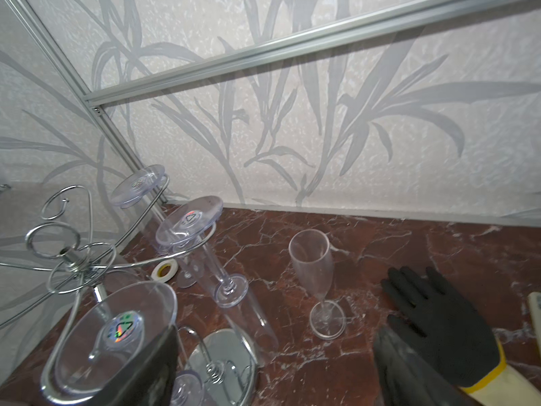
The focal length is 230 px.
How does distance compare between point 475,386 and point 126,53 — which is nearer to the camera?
point 475,386

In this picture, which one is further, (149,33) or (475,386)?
(149,33)

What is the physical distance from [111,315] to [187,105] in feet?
1.859

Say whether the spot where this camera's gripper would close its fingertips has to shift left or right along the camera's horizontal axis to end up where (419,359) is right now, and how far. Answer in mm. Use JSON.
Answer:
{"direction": "right", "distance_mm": 47}

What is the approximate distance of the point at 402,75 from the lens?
0.407 m

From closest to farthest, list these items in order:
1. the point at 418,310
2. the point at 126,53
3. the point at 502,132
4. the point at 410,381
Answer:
the point at 410,381 → the point at 418,310 → the point at 502,132 → the point at 126,53

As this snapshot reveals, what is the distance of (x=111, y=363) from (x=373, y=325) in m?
0.402

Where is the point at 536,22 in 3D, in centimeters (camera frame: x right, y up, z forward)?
(36.8, 23.3, 31.4)

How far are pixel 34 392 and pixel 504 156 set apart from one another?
1.074m

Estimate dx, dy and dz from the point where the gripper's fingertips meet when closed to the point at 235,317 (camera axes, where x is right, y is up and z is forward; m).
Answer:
(-0.043, -0.082, 0.191)

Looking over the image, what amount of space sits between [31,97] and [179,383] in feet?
2.643

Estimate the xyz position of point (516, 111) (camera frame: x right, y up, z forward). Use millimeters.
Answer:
(414, 144, 380)

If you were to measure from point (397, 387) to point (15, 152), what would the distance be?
0.889 metres

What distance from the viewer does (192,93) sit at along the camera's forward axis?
59.1 cm

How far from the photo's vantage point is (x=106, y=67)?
63.0 centimetres

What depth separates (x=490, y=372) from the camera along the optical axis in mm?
304

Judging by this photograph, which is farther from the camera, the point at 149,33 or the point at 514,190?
the point at 149,33

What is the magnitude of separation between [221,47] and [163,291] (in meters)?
0.488

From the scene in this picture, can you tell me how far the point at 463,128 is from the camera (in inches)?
16.71

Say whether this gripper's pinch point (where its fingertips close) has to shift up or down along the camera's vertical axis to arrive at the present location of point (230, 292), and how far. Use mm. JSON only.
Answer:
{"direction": "down", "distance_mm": 51}

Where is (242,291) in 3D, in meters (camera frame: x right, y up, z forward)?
(-0.034, -0.100, 0.277)

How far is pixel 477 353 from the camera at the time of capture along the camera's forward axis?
1.040ft

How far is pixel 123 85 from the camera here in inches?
24.69

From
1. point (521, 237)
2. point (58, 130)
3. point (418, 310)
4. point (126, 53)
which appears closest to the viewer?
point (418, 310)

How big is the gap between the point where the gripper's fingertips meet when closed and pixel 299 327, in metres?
0.388

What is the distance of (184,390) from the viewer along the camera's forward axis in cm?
20.9

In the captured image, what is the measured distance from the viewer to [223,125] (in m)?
0.622
